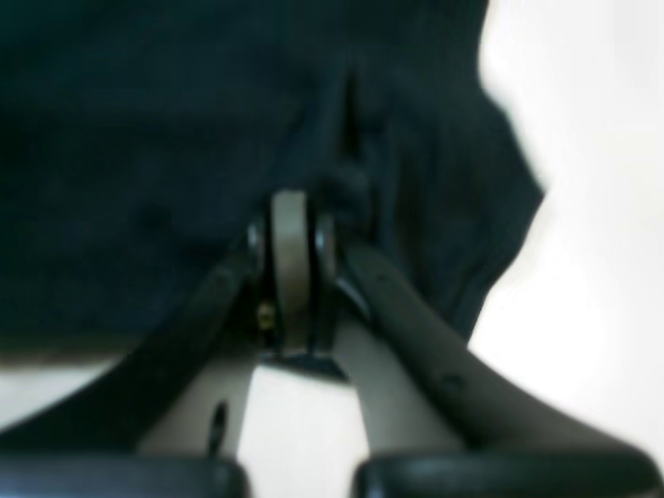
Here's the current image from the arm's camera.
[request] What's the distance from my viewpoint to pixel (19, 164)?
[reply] About 12.8 cm
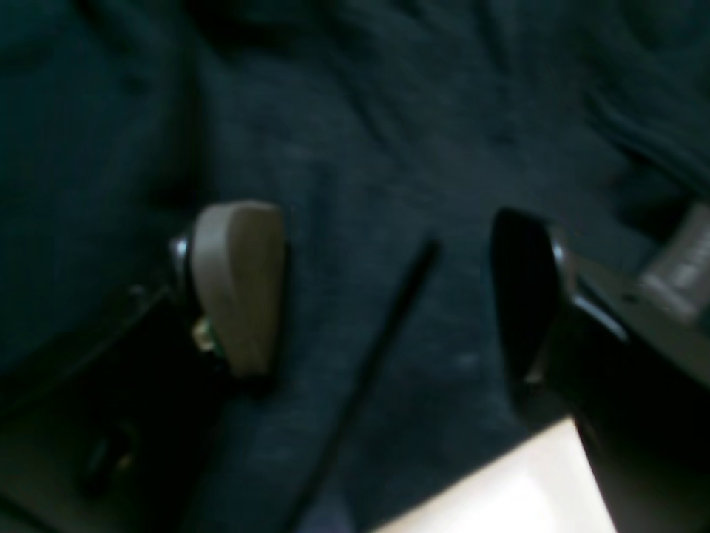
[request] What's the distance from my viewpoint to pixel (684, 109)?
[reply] About 14.7 cm
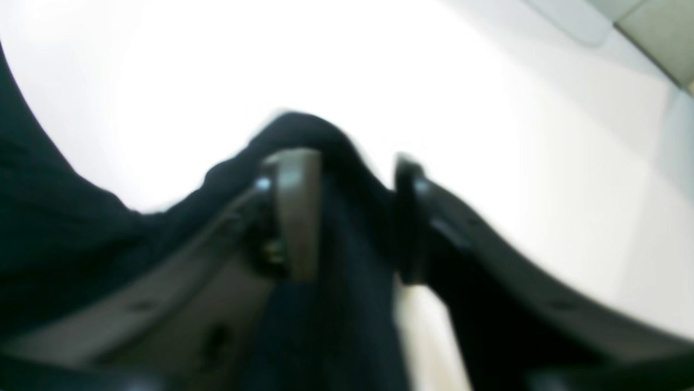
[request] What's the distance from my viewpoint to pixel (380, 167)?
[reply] About 21.5 cm
